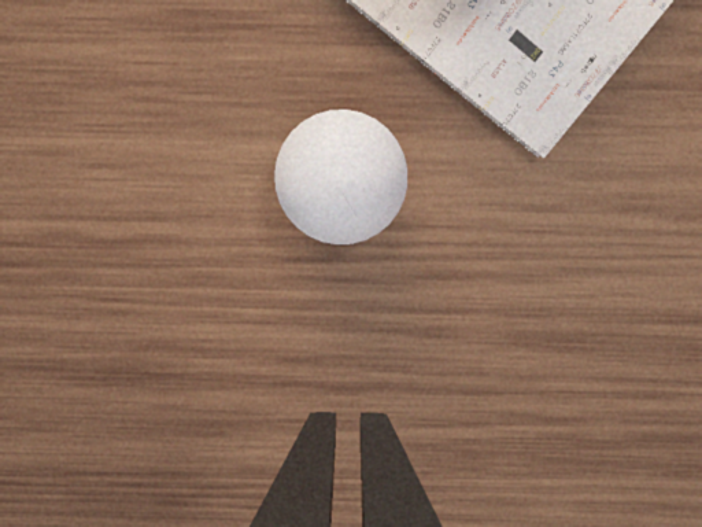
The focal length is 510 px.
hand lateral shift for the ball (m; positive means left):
0.004
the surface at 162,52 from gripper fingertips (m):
0.225
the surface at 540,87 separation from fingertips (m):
0.209
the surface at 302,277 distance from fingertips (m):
0.176
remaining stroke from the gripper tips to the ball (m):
0.109
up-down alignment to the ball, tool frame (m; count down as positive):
-0.052
